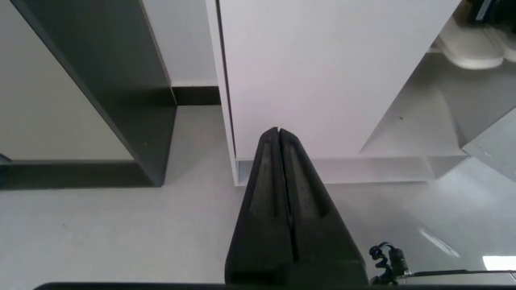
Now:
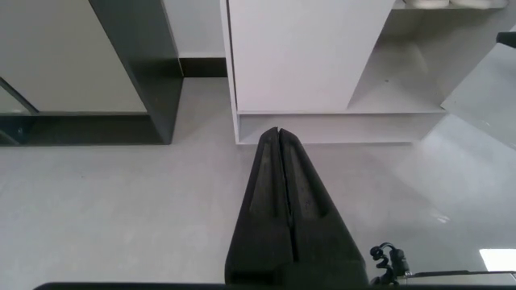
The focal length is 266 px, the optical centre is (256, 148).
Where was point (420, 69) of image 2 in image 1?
[438, 105]
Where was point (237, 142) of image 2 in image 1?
[236, 184]
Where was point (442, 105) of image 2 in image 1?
[463, 148]
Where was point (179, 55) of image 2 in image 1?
[171, 84]
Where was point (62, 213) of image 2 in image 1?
[40, 270]
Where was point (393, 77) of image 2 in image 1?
[409, 114]
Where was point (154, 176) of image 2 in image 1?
[144, 223]
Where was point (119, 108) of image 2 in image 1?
[102, 156]
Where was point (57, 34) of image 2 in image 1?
[21, 88]
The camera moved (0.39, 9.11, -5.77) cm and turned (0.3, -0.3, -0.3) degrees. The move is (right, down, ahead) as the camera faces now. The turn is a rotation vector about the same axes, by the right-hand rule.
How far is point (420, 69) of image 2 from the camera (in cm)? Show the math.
In image 1: (438, 105)
Lens distortion: small
With the camera's turn undone = (438, 105) rotated by (-0.3, 0.3, 0.3) degrees = (440, 107)
Disparity in y = 107 − 69 = 38 px
Pixels from centre = 107 − 148 = -41 px
Depth = (focal length × move down − pixels from centre × move ahead) / disparity = (266 × 9.11 − (-41) × (-5.77)) / 38 = (2423.26 − 236.57) / 38 = 2186.69 / 38 = 57.5 cm
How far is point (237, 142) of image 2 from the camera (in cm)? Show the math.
In image 1: (236, 184)
Lens distortion: small
With the camera's turn undone = (236, 184) rotated by (-0.3, 0.3, 0.3) degrees = (237, 185)
Disparity in y = 185 − 142 = 43 px
Pixels from centre = 185 − 148 = 37 px
Depth = (focal length × move down − pixels from centre × move ahead) / disparity = (266 × 9.11 − 37 × (-5.77)) / 43 = (2423.26 − (-213.49)) / 43 = 2636.75 / 43 = 61.3 cm
